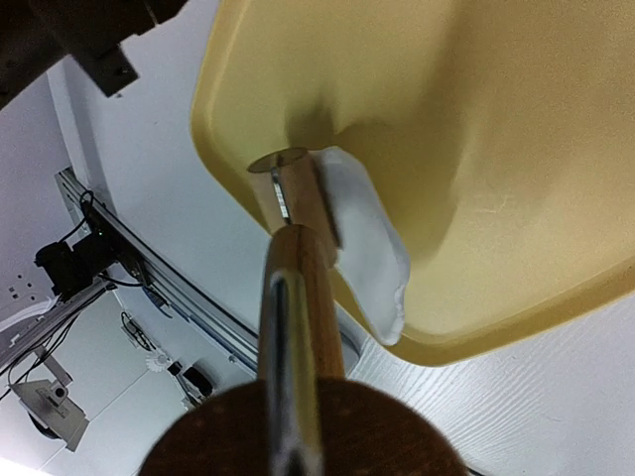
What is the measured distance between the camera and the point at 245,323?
370 millimetres

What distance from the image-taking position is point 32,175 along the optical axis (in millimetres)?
475

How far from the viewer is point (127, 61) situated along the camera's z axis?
0.095m

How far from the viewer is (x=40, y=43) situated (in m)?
0.081

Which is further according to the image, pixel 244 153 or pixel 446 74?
pixel 244 153

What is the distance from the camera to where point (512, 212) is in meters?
0.125

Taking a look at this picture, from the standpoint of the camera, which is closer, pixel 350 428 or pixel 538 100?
pixel 350 428

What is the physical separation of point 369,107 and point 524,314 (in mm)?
125

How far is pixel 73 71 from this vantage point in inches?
12.21

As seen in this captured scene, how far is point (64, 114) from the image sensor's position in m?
0.408

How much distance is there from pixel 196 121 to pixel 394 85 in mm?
135

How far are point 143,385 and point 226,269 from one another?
5.474 ft

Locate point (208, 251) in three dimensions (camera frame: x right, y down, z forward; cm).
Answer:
(-9.8, 1.2, 32.0)

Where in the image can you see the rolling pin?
(299, 288)

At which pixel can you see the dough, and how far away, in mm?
[366, 239], 146 mm

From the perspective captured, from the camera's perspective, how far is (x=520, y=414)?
18.4cm

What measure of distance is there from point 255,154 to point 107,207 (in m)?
0.406

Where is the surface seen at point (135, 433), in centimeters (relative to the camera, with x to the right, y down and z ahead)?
(-97.2, 108.6, 152.0)

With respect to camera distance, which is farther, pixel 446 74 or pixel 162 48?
pixel 162 48
